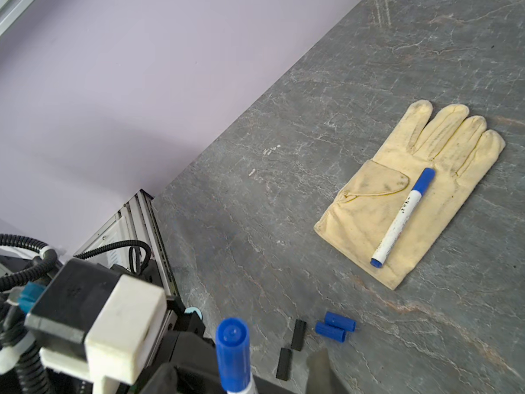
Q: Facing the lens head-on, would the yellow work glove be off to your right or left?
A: left
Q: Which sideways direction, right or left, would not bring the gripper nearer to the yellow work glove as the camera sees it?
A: left
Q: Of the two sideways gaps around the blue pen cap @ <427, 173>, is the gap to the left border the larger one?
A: yes
